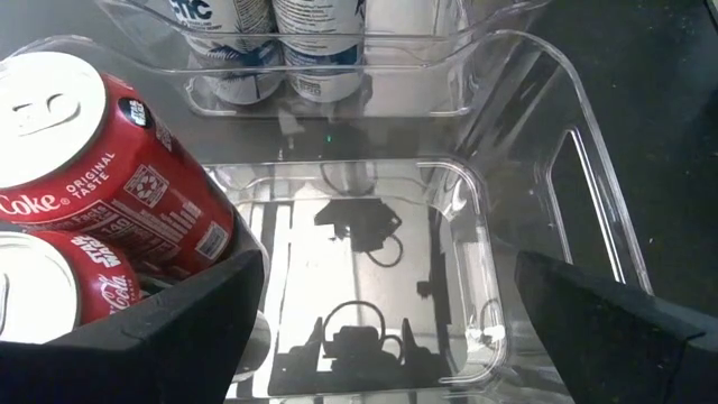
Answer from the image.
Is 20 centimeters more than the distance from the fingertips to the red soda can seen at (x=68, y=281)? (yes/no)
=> Yes.
